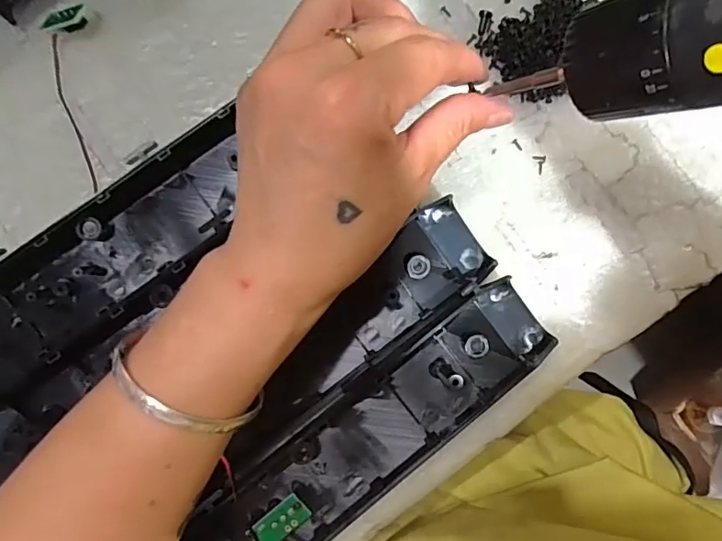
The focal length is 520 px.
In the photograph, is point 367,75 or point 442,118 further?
point 442,118

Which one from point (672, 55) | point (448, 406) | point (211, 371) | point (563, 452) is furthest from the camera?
point (563, 452)

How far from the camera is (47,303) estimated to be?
29.0 centimetres

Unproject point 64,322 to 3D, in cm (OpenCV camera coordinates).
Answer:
(-15.1, 2.7, 27.9)

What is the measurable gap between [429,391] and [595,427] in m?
0.169

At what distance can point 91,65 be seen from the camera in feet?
0.977

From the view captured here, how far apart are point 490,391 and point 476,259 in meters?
0.071

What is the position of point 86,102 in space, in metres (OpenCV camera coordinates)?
(-0.148, -0.091, 0.298)

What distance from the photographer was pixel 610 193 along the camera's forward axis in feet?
0.939

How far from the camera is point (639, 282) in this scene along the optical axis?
28.3 cm

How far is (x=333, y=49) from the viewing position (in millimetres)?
168

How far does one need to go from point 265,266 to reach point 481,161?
0.160 meters

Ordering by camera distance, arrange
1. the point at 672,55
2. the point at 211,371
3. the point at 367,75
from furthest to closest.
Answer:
the point at 211,371, the point at 367,75, the point at 672,55

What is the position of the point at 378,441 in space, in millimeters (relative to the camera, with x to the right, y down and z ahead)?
(10, 92, 278)

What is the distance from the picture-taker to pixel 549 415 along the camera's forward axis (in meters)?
0.373

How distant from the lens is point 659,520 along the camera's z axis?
0.840ft

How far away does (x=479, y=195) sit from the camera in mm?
293

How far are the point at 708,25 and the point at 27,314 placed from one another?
318mm

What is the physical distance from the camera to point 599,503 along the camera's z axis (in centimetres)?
27.3

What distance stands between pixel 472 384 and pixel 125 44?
0.266 m

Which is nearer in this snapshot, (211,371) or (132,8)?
(211,371)

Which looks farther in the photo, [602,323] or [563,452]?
[563,452]

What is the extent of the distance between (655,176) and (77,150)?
0.316m
